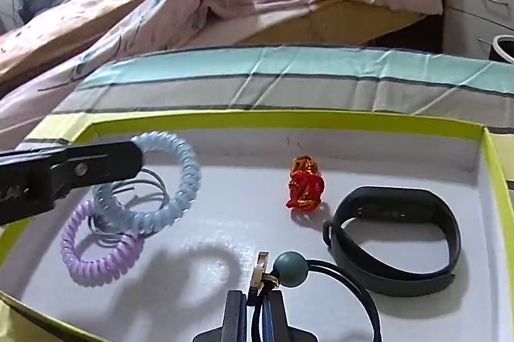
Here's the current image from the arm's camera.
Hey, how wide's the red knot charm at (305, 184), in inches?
Approx. 0.8 in.

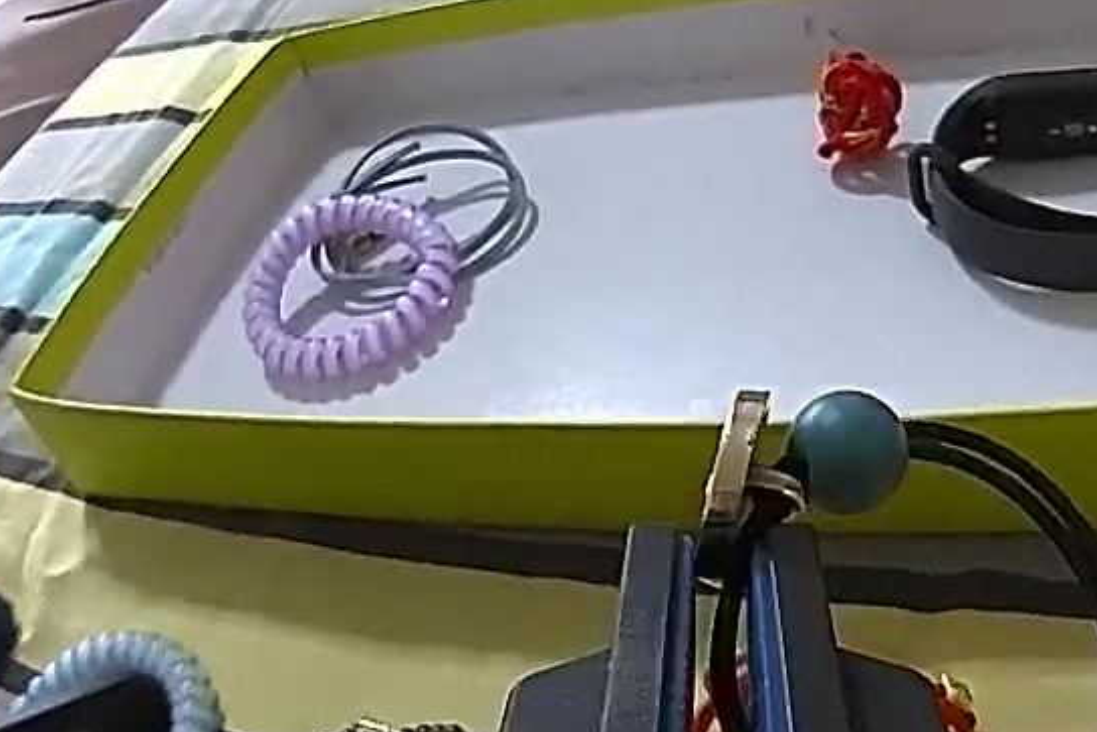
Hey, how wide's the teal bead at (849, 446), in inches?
Approx. 0.5 in.

